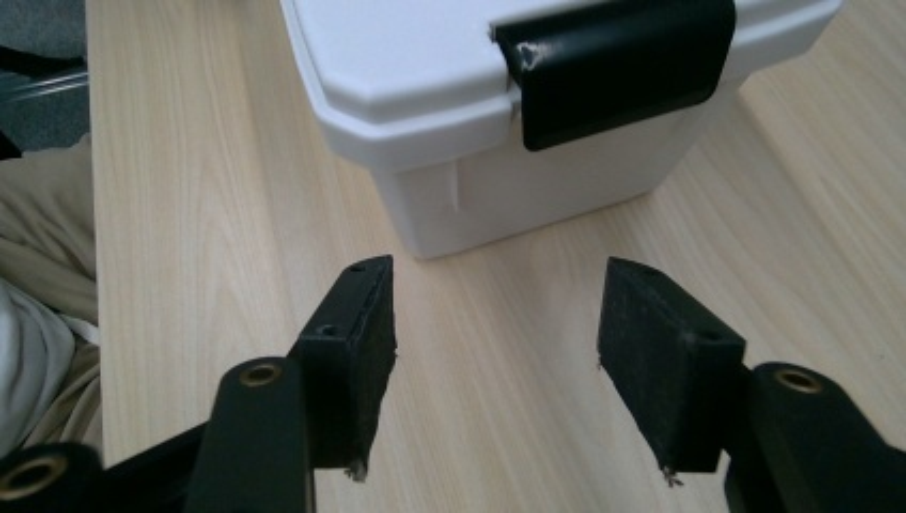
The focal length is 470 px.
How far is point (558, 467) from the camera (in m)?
0.225
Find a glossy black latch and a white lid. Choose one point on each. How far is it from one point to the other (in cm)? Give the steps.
Glossy black latch: pixel (614, 60), depth: about 13.0 cm
White lid: pixel (413, 92), depth: about 12.6 cm
Offset in the image plane: about 5.7 cm
Depth offset = 13.0 - 12.6 = 0.4 cm
Distance = sqrt(offset in the image plane^2 + depth offset^2) = sqrt(5.7^2 + 0.4^2) = 5.7 cm
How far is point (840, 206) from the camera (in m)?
0.272
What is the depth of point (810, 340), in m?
0.244
